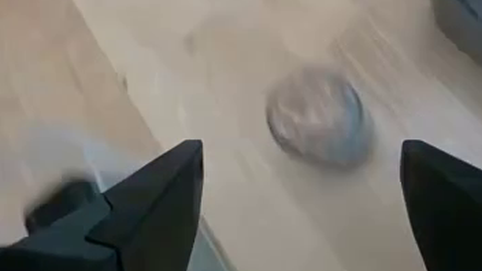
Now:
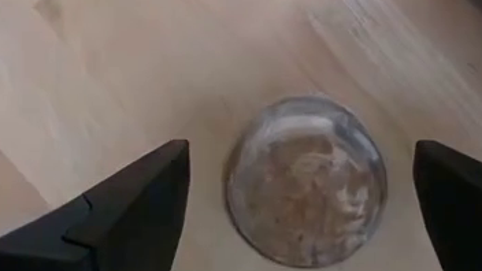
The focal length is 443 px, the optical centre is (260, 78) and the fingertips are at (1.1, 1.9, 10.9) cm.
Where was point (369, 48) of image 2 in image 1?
[376, 62]
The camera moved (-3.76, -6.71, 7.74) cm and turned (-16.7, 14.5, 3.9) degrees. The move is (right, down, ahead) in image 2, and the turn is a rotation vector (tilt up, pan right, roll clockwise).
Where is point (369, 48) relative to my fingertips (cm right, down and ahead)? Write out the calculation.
In image 1: (376, 62)
Lens distortion: small
Without the rotation = (376, 62) rotated by (16.7, -14.5, -3.9) degrees = (258, -75)
Disparity in y = -75 - 48 = -123 px
Pixels from centre = -75 - 78 = -153 px
Depth = (focal length × move down - pixels from centre × move ahead) / disparity = (443 × (-6.71) - (-153) × 7.74) / (-123) = (-2972.53 - (-1184.22)) / (-123) = -1788.31 / (-123) = 14.5 cm
Right of the camera = (x - centre x) × depth / focal length = (369 - 260) × 14.5 / 443 = 3.6 cm
Down from the camera = (y - centre y) × depth / focal length = (48 - 78) × 14.5 / 443 = -1.0 cm
From the fingertips = (right, down, depth) - fingertips = (3.6, -1.0, 14.5) - (1.1, 1.9, 10.9) = (2.5, -2.9, 3.6) cm
Would the fingertips close on that exact spot? no
